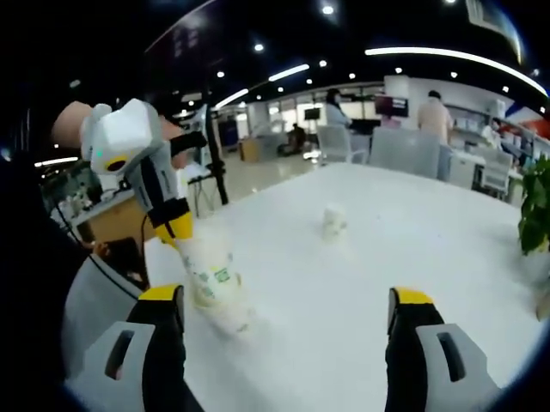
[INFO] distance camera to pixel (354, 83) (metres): 4.4
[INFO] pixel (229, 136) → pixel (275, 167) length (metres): 2.1
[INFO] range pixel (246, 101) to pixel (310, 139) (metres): 2.5
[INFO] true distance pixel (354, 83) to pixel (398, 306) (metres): 6.2
